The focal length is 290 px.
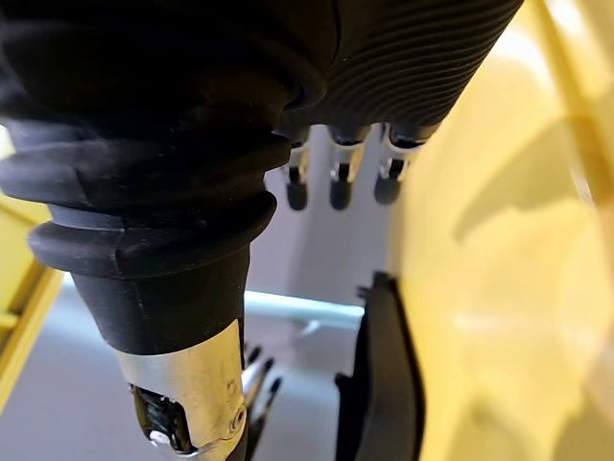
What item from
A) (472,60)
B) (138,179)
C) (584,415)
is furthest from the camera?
(584,415)

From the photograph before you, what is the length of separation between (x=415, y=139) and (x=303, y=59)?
0.080 meters

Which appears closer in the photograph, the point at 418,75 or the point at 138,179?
the point at 138,179

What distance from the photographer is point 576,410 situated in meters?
0.145

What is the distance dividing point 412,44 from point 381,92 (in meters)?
0.018

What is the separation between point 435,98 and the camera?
0.280 ft

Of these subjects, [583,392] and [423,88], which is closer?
[423,88]

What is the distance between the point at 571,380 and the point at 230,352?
181 mm

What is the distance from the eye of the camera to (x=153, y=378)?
8.2 cm

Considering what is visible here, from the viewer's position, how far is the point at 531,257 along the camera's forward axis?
187 mm

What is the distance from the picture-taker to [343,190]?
0.593ft

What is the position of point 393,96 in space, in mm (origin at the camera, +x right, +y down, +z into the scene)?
(28, -43, 86)

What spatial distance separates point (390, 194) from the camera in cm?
16.8

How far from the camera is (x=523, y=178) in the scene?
0.201 meters

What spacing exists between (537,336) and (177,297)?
0.208m

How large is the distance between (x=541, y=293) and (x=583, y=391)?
5.5 centimetres

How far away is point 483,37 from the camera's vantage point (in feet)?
0.219

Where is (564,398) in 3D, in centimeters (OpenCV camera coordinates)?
(14.2, 8.4, 15.3)

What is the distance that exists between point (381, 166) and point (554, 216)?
0.368 feet

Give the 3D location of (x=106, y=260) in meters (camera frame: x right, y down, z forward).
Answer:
(-0.037, 0.004, 0.056)

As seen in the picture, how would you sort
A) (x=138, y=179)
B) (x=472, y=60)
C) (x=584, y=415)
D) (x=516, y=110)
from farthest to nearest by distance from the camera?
(x=516, y=110) > (x=584, y=415) > (x=472, y=60) > (x=138, y=179)

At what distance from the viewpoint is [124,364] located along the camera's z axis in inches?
3.20
